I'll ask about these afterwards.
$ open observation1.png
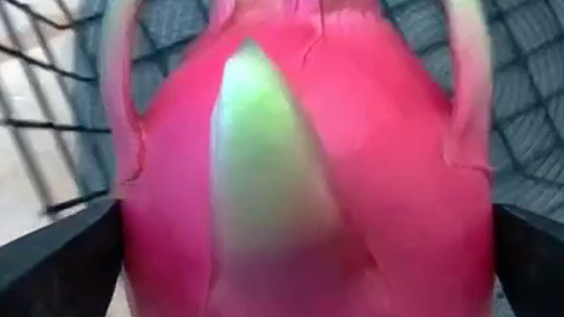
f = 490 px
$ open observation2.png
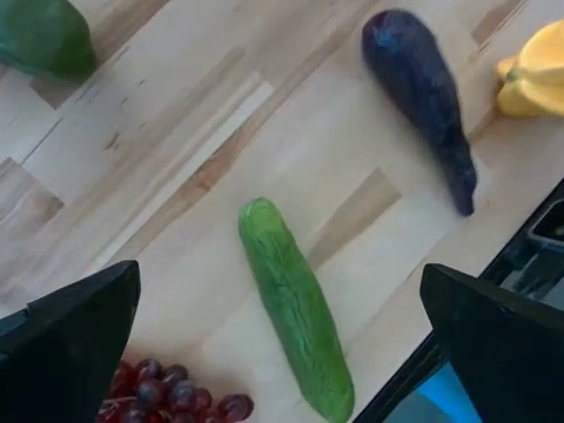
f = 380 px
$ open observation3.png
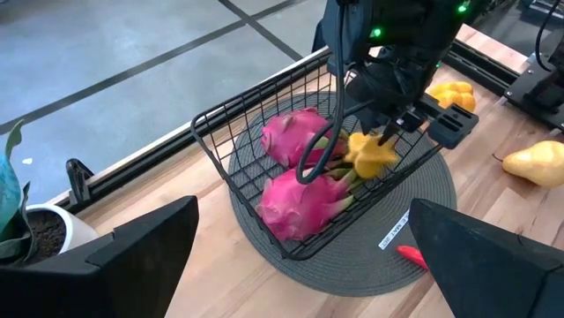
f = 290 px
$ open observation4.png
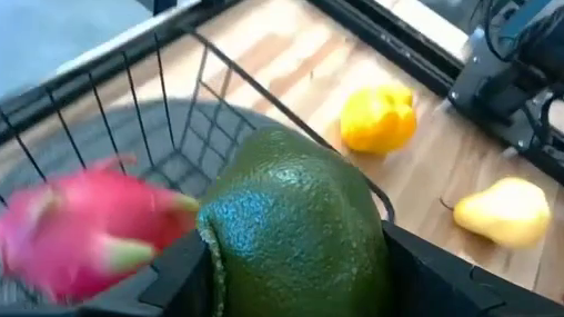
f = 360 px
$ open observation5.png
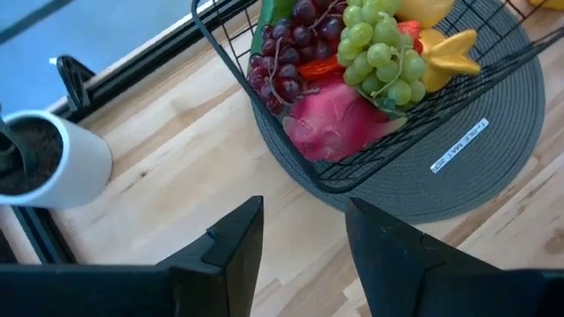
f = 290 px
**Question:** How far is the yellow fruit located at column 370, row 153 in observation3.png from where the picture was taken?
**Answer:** 41.3 centimetres

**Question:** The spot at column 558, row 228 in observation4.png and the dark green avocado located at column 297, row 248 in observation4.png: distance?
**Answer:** 51.4 centimetres

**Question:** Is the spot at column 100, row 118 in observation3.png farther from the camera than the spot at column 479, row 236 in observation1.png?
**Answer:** yes

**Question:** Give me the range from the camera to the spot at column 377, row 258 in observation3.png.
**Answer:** 40.6 centimetres

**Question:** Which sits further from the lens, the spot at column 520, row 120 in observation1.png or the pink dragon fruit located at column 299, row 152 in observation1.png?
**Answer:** the spot at column 520, row 120 in observation1.png

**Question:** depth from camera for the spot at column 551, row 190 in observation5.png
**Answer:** 33.2 centimetres

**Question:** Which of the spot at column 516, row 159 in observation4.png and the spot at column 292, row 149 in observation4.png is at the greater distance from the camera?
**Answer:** the spot at column 516, row 159 in observation4.png

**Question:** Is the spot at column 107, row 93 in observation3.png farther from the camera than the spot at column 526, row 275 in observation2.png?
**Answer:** yes

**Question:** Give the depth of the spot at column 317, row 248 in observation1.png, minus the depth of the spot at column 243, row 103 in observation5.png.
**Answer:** -29.3 centimetres

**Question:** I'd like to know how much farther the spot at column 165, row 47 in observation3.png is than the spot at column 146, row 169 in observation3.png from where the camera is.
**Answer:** 162.5 centimetres

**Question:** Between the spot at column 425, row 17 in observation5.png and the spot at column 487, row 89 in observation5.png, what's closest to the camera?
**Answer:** the spot at column 487, row 89 in observation5.png

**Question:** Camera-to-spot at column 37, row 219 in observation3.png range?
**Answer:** 34.4 centimetres

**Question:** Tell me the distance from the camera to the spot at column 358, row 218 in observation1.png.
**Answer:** 8.0 centimetres

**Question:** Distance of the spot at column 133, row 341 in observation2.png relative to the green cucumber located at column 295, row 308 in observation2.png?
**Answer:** 11.6 centimetres

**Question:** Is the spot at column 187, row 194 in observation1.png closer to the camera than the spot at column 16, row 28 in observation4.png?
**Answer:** yes

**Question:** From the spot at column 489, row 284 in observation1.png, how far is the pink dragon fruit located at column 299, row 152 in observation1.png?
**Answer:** 5.0 centimetres

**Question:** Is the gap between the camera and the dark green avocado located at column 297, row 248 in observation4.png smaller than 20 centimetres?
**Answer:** yes

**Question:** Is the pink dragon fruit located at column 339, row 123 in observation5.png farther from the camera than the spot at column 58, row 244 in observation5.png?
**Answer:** no

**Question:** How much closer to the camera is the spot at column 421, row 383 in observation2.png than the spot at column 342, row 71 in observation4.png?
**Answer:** 17.1 centimetres

